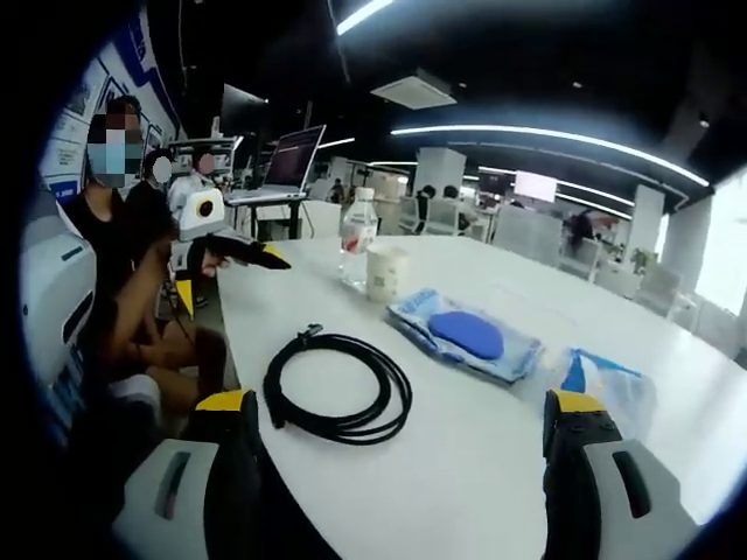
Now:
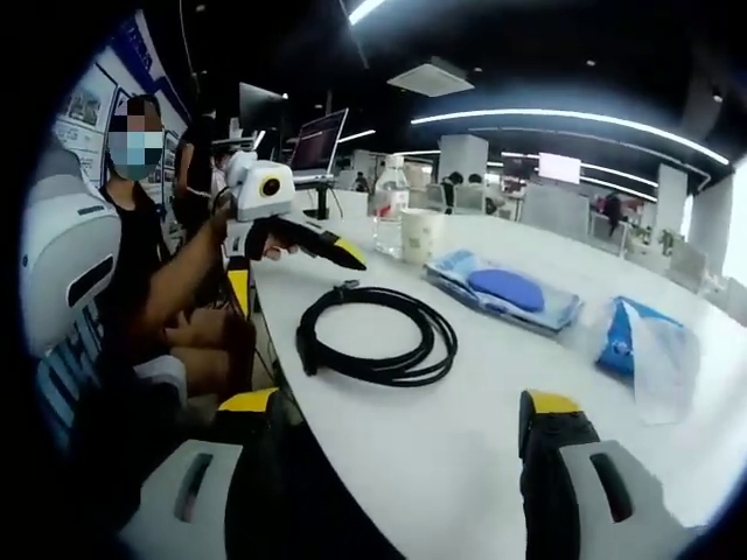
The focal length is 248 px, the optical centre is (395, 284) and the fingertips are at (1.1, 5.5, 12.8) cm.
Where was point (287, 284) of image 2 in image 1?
[253, 316]
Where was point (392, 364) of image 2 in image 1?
[351, 420]
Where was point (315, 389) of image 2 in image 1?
[283, 441]
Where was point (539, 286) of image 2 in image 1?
[500, 329]
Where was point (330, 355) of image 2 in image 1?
[295, 411]
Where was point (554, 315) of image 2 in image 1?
[511, 364]
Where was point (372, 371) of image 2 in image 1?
[333, 428]
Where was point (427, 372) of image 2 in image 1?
[382, 430]
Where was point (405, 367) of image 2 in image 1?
[362, 423]
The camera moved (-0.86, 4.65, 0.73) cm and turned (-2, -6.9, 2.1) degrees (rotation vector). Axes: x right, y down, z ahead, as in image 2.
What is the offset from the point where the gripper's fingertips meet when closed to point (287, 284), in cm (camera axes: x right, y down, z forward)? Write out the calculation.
In image 1: (253, 316)
Lens distortion: too large to triangulate
Estimated depth ~ 30.5 cm
Right of the camera ~ -14.3 cm
Down from the camera ~ -0.1 cm
From the fingertips = (right, down, depth) - fingertips = (-14.3, -0.1, 30.5) - (1.1, 5.5, 12.8) = (-15.4, -5.6, 17.7) cm
Between the fingers? no
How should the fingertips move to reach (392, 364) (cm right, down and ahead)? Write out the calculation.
In image 1: (351, 420)
Lens distortion: too large to triangulate
Estimated depth ~ 17.1 cm
Right of the camera ~ -0.2 cm
Down from the camera ~ 5.7 cm
From the fingertips = (right, down, depth) - fingertips = (-0.2, 5.7, 17.1) - (1.1, 5.5, 12.8) = (-1.3, 0.2, 4.3) cm
Between the fingers? no
